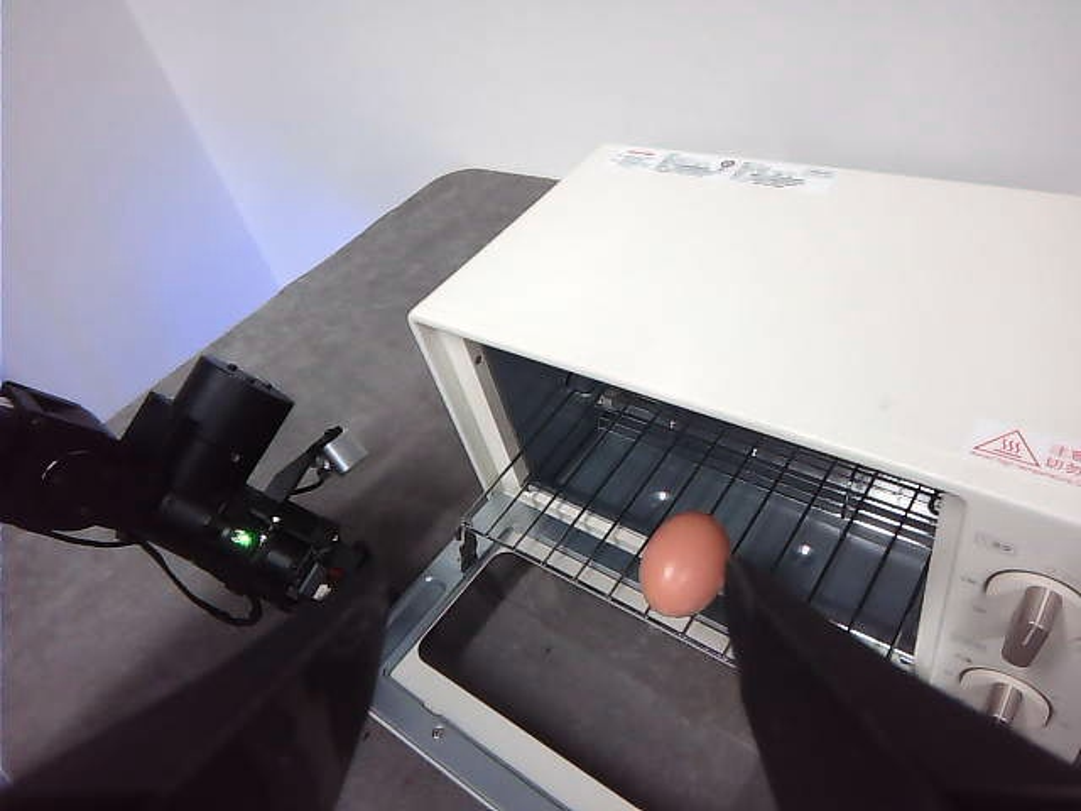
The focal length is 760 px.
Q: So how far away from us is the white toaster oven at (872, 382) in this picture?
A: Approximately 32.1 cm
